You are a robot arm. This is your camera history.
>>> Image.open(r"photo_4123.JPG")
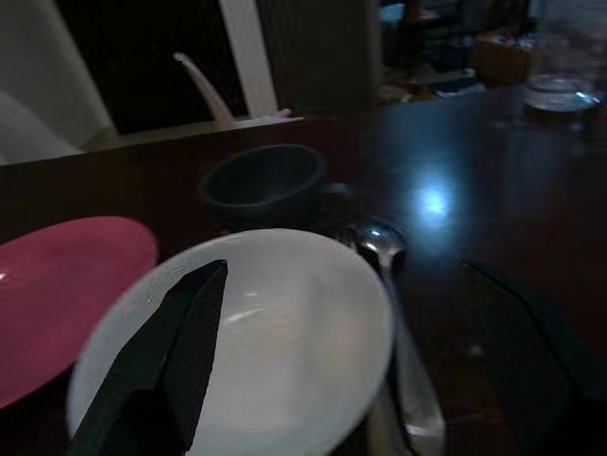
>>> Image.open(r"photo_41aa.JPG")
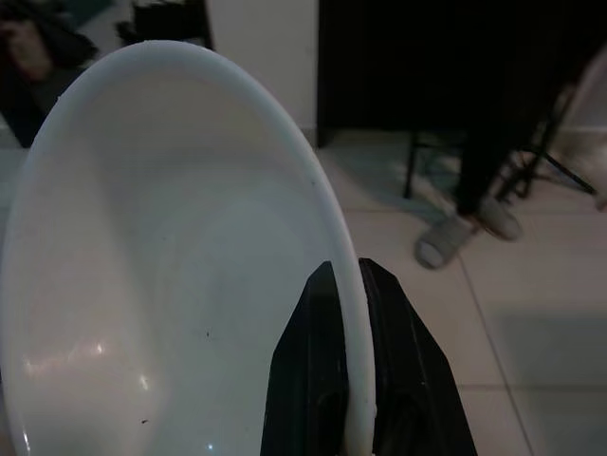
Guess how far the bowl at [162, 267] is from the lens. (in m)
About 0.135 metres
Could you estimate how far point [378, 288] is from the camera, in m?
About 0.079 metres
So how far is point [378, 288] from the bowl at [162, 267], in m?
About 0.086 metres
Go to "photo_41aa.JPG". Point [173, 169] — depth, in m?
About 0.120 metres
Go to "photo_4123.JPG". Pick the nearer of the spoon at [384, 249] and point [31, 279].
The spoon at [384, 249]
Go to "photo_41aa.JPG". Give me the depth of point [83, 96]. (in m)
About 0.106 metres
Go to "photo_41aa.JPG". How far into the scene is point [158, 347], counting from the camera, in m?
About 0.139 metres
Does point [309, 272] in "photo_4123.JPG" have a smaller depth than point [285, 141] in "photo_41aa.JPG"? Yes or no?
No
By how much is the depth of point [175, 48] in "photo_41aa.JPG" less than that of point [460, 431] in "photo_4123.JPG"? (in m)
0.075 metres
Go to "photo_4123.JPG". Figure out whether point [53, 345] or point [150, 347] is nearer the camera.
Point [150, 347]
